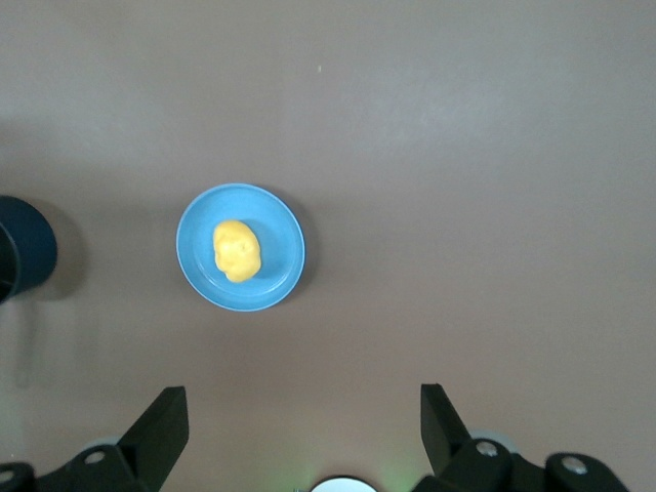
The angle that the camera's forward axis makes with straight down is 14°.
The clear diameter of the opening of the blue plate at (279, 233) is 7.2 inches.
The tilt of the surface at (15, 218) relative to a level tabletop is 85°.
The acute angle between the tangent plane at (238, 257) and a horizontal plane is 10°.
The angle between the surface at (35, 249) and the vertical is 6°.
